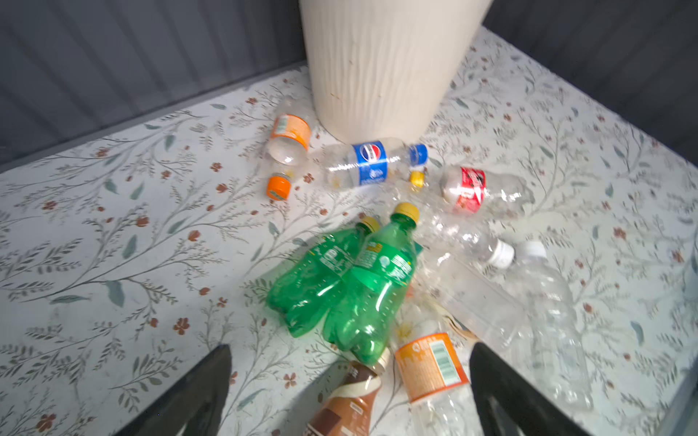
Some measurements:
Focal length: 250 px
**Should someone push the orange cap @ (280,184) rightward, as the camera sees it, to bring it within the gripper's reach?**
yes

**If the items were numbered upward starting from the bottom of the picture, which of the green bottle @ (304,293) or the orange cap @ (280,184) gets the smaller number?**
the green bottle

